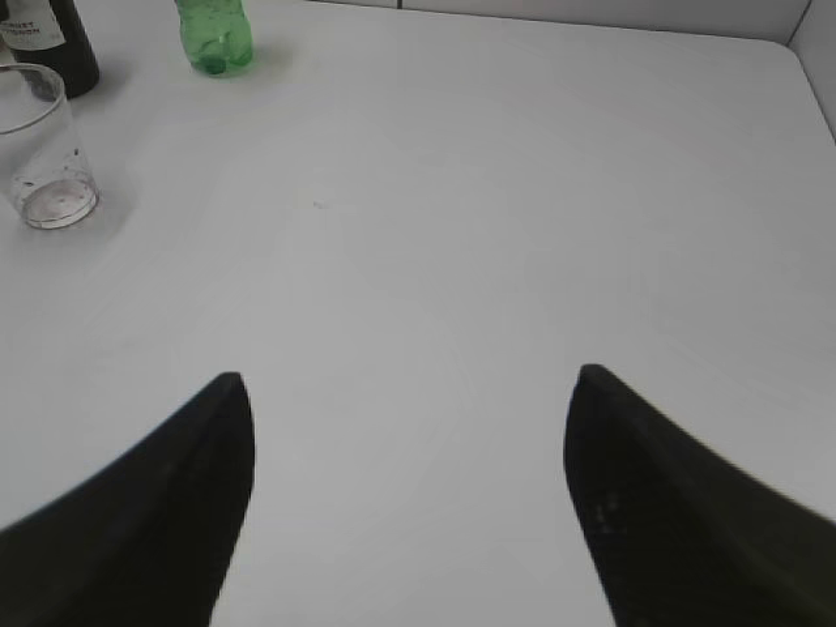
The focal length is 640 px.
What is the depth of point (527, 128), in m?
0.528
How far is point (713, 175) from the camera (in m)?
0.496
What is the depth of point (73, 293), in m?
0.407
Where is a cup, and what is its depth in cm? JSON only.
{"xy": [46, 150], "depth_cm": 39.6}
